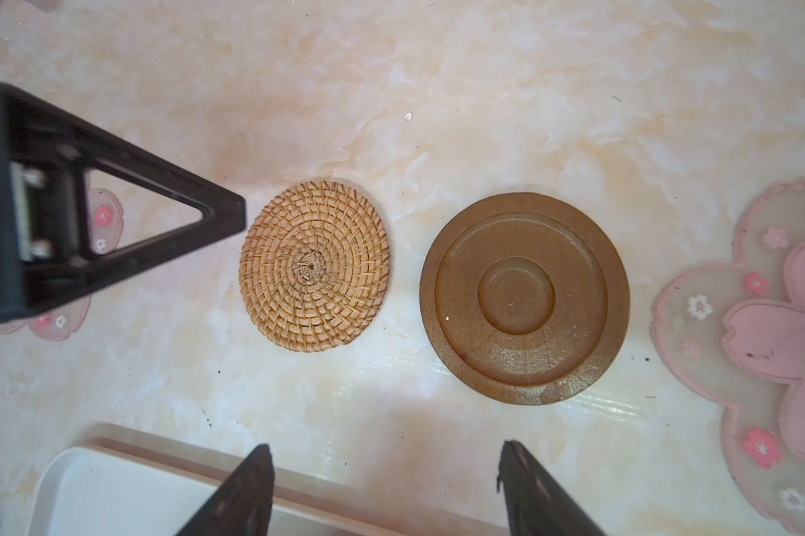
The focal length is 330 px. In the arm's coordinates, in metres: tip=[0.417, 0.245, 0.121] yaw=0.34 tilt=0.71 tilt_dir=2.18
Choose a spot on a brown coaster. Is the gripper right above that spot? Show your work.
Brown coaster: pixel (523, 296)
Where the gripper would land: (424, 411)
Offset right in the picture ≈ 0.058 m
Offset up in the picture ≈ 0.060 m
Picture right, in the arm's axes = (cos(yaw), sin(yaw)) = (cos(0.34), sin(0.34)) = (0.943, 0.333)
Picture up, in the arm's axes = (-sin(yaw), cos(yaw)) = (-0.333, 0.943)
Move = offset right × picture right + offset up × picture up = 0.058 × (0.943, 0.333) + 0.060 × (-0.333, 0.943) = (0.035, 0.076) m
New position = tip + move = (0.417, 0.245) + (0.035, 0.076) = (0.452, 0.321) m
Distance to move = √(0.035² + 0.076²) = 0.084 m
Lined up (within 0.02 m)? 0.084 ≥ 0.02, so no
